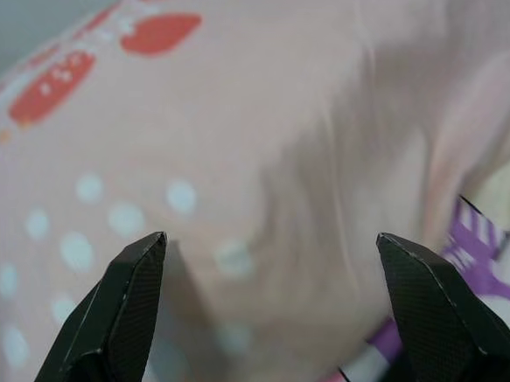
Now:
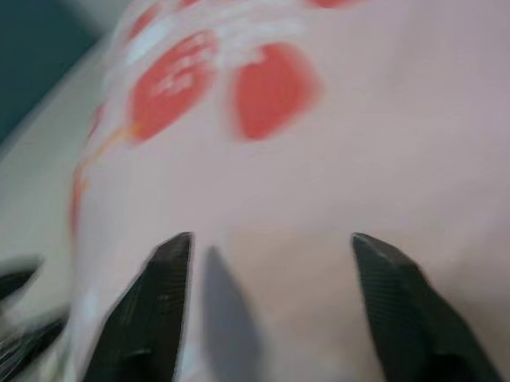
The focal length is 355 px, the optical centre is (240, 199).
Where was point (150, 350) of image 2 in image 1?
on the gripper
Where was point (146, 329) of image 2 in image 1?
on the gripper
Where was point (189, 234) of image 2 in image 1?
on the gripper
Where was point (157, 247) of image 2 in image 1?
on the gripper
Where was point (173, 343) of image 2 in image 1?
on the gripper
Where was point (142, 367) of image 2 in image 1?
on the gripper
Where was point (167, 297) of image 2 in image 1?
on the gripper
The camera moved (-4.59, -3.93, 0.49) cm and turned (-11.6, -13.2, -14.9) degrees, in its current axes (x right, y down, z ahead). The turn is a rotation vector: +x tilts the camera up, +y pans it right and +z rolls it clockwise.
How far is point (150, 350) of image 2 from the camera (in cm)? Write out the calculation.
Same point in image 1: it moves with the camera, so can't triangulate
Depth ≈ 6.8 cm
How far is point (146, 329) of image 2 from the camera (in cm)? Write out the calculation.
Same point in image 1: it moves with the camera, so can't triangulate
Depth ≈ 7.0 cm
